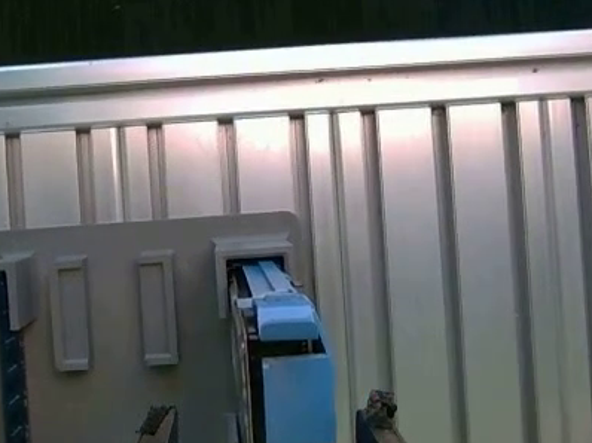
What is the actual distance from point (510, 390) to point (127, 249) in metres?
0.23

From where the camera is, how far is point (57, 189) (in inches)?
12.27

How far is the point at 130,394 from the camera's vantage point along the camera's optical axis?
0.32 meters

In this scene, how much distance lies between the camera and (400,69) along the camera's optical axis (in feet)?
1.09

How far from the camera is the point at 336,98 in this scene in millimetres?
328

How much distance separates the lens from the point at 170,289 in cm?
30.7

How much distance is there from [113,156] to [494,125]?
0.21 m

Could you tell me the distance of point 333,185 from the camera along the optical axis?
33.1cm

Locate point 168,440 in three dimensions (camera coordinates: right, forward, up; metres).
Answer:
(-0.028, 0.130, -0.048)

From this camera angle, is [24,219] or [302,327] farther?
[24,219]

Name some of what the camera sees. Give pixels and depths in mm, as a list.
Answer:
- grey holder (110, 263): 309 mm
- disk (281, 373): 172 mm
- slatted desk (467, 263): 343 mm

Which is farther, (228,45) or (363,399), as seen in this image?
(228,45)

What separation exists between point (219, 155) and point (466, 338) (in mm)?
172

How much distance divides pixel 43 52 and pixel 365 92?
915 millimetres

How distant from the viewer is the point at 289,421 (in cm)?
17.3

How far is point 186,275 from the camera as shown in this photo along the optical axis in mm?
315

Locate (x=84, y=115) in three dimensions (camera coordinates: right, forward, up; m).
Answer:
(-0.117, 0.311, 0.058)

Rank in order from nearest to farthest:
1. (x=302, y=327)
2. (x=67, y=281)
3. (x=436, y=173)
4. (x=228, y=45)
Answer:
(x=302, y=327)
(x=67, y=281)
(x=436, y=173)
(x=228, y=45)
